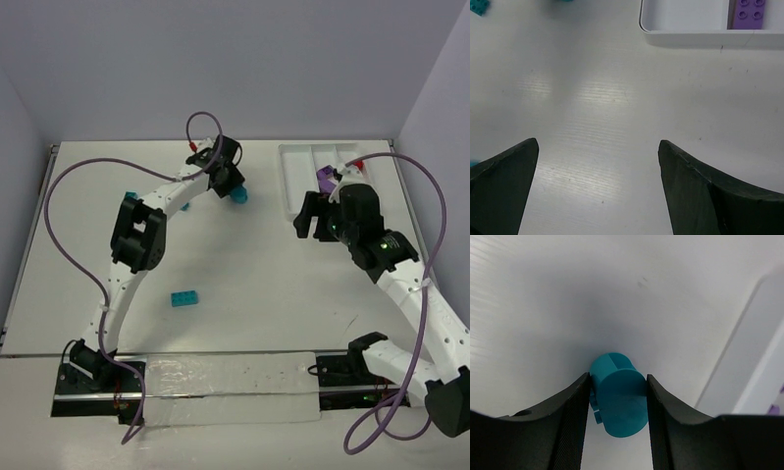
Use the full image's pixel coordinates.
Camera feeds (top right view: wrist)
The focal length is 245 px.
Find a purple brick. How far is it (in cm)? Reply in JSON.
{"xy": [748, 9], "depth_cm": 29.3}
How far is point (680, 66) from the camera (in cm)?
33.4
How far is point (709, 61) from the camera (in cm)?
32.4
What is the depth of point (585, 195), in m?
0.360
